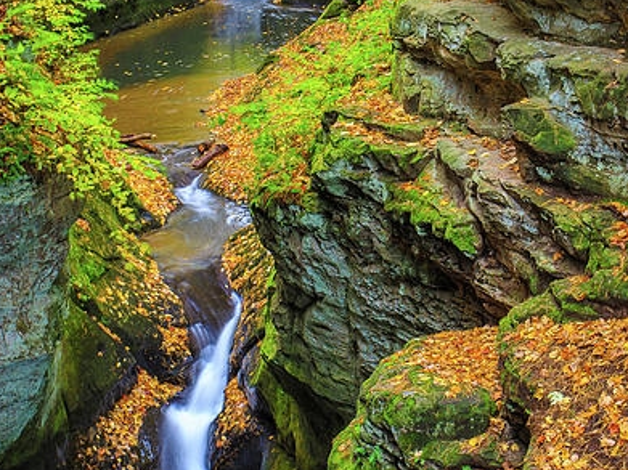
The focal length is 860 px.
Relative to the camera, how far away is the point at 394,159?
10.4m

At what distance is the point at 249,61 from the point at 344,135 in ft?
42.7

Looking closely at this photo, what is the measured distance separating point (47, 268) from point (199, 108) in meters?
10.3

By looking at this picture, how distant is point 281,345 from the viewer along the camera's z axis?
1224cm

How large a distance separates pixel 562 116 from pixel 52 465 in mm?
8443

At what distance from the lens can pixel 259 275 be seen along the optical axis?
1507 centimetres

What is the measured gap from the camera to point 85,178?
10571 mm

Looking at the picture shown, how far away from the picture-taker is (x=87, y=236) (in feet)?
46.8

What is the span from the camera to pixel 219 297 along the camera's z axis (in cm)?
1513

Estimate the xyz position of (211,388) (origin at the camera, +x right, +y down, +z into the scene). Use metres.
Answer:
(-1.65, 2.49, 14.10)

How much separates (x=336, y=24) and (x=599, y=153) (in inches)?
392

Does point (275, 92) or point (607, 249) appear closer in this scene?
point (607, 249)

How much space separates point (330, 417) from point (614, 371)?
5.49 metres

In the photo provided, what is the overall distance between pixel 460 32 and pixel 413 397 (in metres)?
4.79

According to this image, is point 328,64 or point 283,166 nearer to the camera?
point 283,166

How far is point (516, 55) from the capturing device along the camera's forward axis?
9.51 meters

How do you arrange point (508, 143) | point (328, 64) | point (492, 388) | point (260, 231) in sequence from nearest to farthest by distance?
point (492, 388) < point (508, 143) < point (260, 231) < point (328, 64)

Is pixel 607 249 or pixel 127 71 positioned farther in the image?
pixel 127 71

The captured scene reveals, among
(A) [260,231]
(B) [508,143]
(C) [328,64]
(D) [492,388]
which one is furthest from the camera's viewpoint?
(C) [328,64]

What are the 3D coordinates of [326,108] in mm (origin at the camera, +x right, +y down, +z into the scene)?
(186, -1748, 11810)

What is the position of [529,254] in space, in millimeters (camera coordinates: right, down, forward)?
(2283, 202, 9028)

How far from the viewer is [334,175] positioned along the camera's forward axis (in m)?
10.8

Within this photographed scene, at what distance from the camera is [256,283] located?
592 inches
